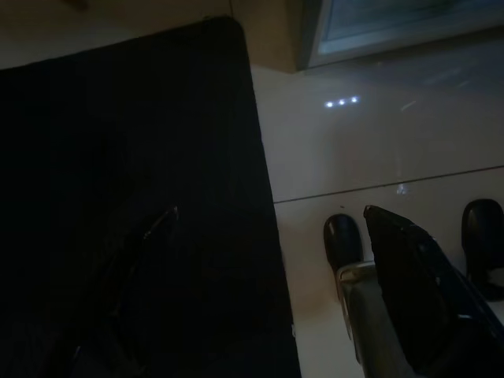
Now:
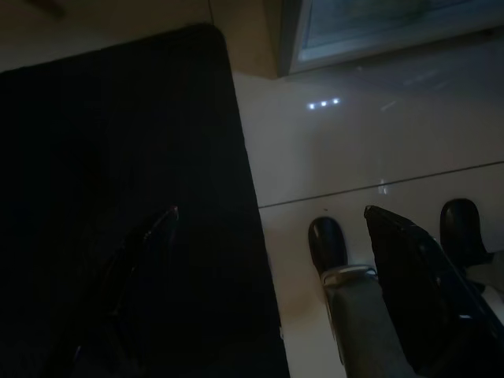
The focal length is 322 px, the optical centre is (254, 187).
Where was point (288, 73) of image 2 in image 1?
[307, 67]
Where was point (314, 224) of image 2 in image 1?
[330, 221]
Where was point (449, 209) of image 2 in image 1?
[472, 210]
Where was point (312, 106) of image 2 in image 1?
[330, 102]
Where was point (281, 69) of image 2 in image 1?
[300, 63]
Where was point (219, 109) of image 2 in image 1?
[236, 103]
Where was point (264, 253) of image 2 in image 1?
[278, 249]
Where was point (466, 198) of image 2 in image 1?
[491, 198]
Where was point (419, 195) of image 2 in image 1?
[439, 194]
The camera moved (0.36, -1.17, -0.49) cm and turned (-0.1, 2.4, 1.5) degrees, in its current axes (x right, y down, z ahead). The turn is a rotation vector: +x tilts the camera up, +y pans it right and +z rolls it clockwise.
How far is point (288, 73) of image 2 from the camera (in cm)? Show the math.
In image 1: (307, 67)
Lens distortion: small
Without the rotation = (307, 67) rotated by (0.1, -2.4, -1.5) degrees = (290, 66)
Parallax in y = 66 - 73 = -7 px, too small to triangulate
Depth ≈ 58.7 cm
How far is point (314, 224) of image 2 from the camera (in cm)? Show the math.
In image 1: (330, 221)
Lens distortion: small
Without the rotation = (330, 221) rotated by (0.1, -2.4, -1.5) degrees = (317, 218)
Parallax in y = 218 - 224 = -6 px, too small to triangulate
Depth ≈ 60.1 cm
